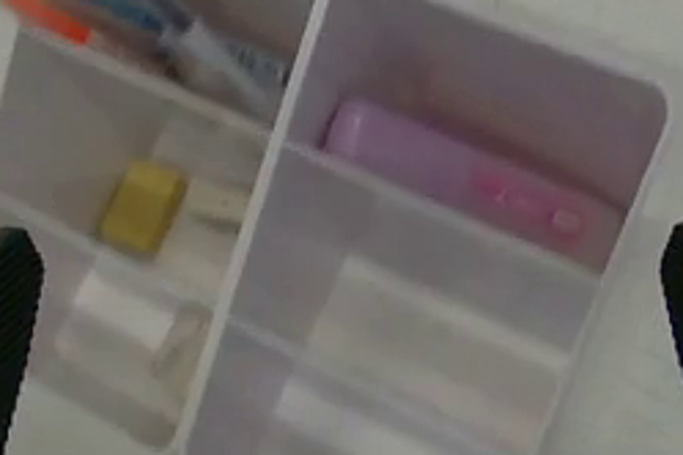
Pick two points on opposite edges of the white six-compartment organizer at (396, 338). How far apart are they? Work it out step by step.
Real size ≈ 20.7 cm
Edges: (1, 100), (578, 355)
Apparent size = √((578 − 1)² + (355 − 100)²) = 631 px
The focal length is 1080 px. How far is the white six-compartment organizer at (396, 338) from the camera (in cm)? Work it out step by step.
Distance from the camera = focal length × real size ÷ apparent size = 1080 × 20.7 ÷ 631 = 35.4 cm
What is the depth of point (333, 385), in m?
0.384
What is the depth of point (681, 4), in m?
0.405
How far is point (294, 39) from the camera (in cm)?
35.4
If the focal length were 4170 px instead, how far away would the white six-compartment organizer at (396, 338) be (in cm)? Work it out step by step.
Distance from the camera = focal length × real size ÷ apparent size = 4170 × 20.7 ÷ 631 = 136.8 cm
